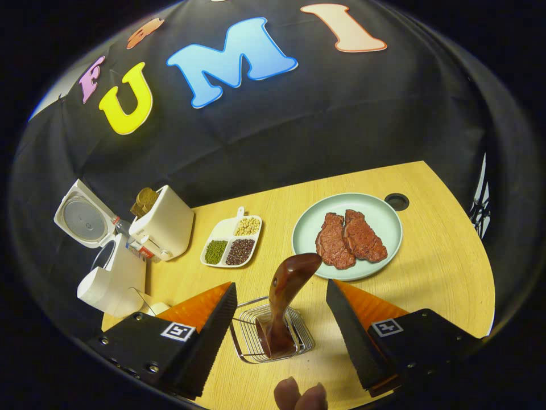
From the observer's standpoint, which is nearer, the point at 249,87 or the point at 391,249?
the point at 391,249

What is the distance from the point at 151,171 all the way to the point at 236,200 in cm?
40.7

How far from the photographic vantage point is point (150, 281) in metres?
0.43

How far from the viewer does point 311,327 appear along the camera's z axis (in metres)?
0.22

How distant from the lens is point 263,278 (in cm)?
31.7

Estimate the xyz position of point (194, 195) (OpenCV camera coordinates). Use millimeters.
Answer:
(-306, -43, 669)

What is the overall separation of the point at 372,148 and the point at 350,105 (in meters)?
0.16

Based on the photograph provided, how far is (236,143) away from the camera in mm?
516

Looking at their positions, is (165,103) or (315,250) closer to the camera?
(315,250)

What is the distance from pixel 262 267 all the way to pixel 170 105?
59.8 cm

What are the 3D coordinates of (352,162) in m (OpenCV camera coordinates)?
(0.237, -0.146, 0.499)

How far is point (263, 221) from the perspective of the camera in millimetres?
438

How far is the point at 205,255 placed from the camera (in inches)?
16.29

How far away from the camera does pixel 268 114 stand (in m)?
0.45

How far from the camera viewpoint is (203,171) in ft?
1.96

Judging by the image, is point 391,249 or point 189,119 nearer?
point 391,249

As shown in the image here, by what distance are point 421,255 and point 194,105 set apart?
689 millimetres
